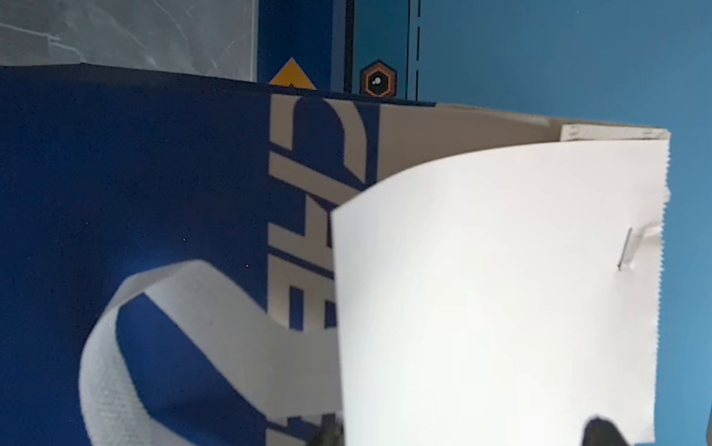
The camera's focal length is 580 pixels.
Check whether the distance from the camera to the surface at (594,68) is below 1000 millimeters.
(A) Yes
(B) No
(A)
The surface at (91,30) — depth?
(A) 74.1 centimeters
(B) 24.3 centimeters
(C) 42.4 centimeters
(C)
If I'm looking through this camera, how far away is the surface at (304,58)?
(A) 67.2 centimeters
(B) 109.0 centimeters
(A)
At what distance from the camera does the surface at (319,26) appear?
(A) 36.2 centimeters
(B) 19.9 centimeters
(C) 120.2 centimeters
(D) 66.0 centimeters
(D)
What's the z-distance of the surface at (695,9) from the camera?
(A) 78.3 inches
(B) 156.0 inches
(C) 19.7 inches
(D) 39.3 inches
(C)
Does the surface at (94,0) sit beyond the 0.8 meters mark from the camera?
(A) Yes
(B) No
(B)
